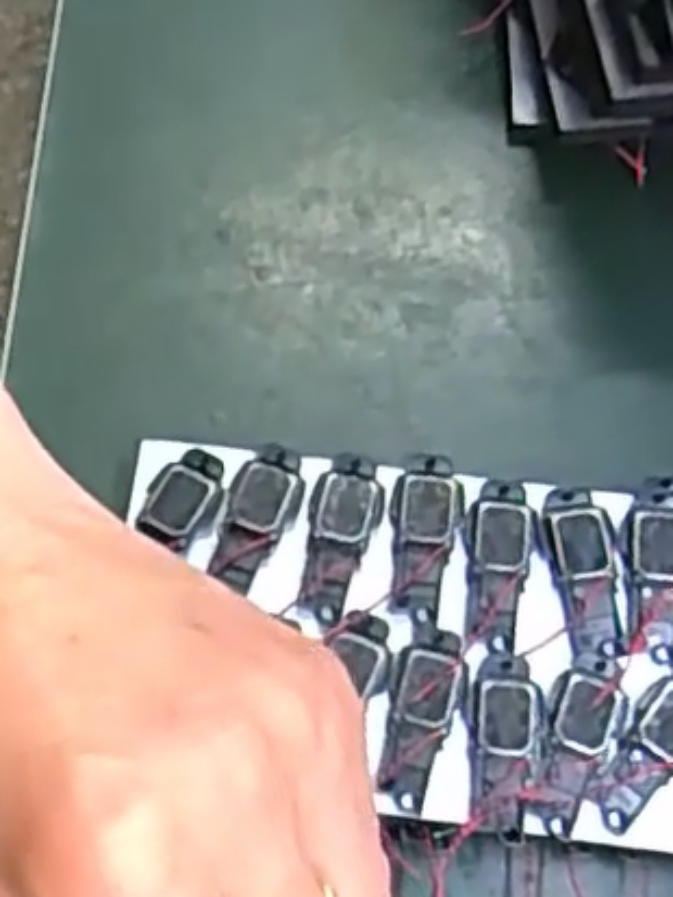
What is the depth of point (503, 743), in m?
0.270
